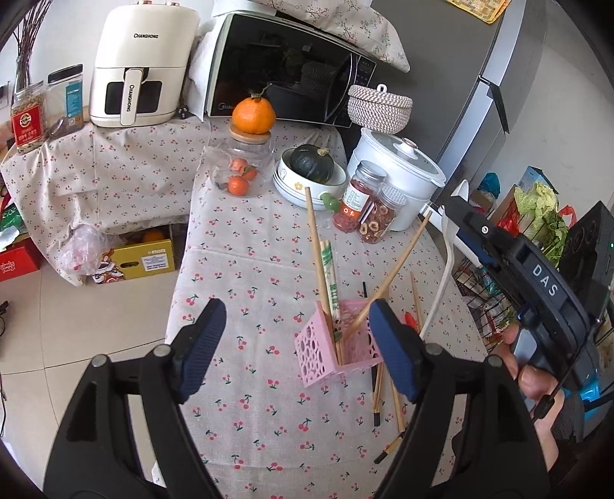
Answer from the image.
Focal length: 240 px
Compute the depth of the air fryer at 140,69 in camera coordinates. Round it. It's about 27 cm away.
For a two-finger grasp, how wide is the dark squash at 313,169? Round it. Just about 9 cm.
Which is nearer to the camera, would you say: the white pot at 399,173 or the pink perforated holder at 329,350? The pink perforated holder is in front.
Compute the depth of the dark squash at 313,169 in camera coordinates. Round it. Around 46 cm.
